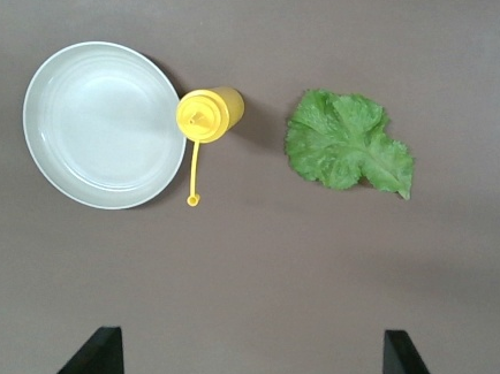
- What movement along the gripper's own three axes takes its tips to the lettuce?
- In the tool frame, the lettuce is offset from the fingertips by 0.085 m right, 0.060 m up and 0.367 m forward.
